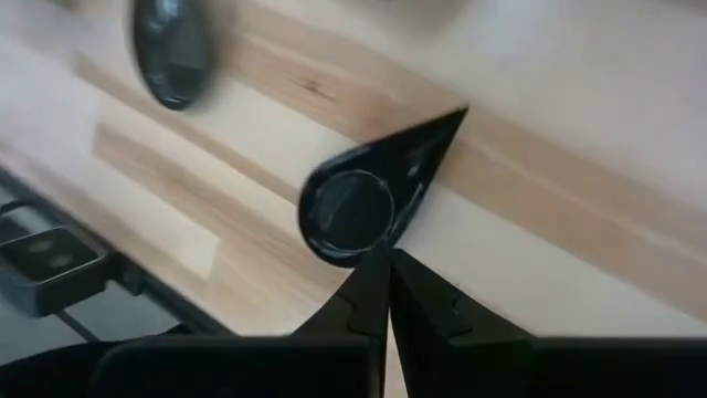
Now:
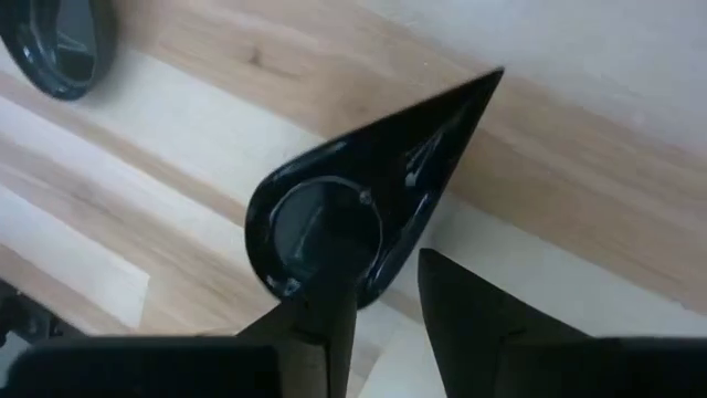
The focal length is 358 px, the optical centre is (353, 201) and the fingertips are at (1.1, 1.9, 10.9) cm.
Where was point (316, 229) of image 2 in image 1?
[349, 205]
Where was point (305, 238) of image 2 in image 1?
[341, 211]
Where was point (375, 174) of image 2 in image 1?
[389, 168]
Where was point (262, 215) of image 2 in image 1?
[312, 194]
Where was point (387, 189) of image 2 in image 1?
[396, 179]
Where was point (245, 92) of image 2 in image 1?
[302, 108]
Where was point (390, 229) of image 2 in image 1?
[398, 205]
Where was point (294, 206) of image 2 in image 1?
[334, 189]
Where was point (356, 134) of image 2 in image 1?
[378, 142]
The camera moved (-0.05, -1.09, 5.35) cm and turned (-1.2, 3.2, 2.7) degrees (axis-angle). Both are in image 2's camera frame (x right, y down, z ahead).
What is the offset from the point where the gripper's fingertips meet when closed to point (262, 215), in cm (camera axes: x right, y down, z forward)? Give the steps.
Same point in image 1: (312, 194)
Lens distortion: small
Corrected for the turn = (312, 194) rotated by (1.2, -3.2, -2.7) degrees = (291, 189)
Parallax in x = 291 - 262 = 29 px
Pixels from centre = 291 - 353 = -62 px
Depth = (focal length * move right - pixels from centre * move ahead) / parallax = (358 * (-0.05) - (-62) * 5.35) / 29 = (-17.9 - (-331.7)) / 29 = 313.8 / 29 = 10.8 cm
Right of the camera = (x - centre x) * depth / focal length = (262 - 353) * 10.8 / 358 = -2.7 cm
Down from the camera = (y - centre y) * depth / focal length = (215 - 201) * 10.8 / 358 = 0.4 cm
From the fingertips = (right, down, depth) - fingertips = (-2.7, 0.4, 10.8) - (1.1, 1.9, 10.9) = (-3.8, -1.5, -0.1) cm
Would the fingertips close on that exact spot? maybe
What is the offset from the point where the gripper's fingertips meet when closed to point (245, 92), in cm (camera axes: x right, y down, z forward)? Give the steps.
Same point in image 1: (302, 108)
Lens distortion: small
Corrected for the turn = (302, 108) rotated by (1.2, -3.2, -2.7) degrees = (276, 102)
Parallax in x = 276 - 245 = 31 px
Pixels from centre = 276 - 353 = -77 px
Depth = (focal length * move right - pixels from centre * move ahead) / parallax = (358 * (-0.05) - (-77) * 5.35) / 31 = (-17.9 - (-411.95)) / 31 = 394.05 / 31 = 12.7 cm
Right of the camera = (x - centre x) * depth / focal length = (245 - 353) * 12.7 / 358 = -3.8 cm
Down from the camera = (y - centre y) * depth / focal length = (92 - 201) * 12.7 / 358 = -3.9 cm
From the fingertips = (right, down, depth) - fingertips = (-3.8, -3.9, 12.7) - (1.1, 1.9, 10.9) = (-4.9, -5.8, 1.8) cm
Would the fingertips close on that exact spot? no
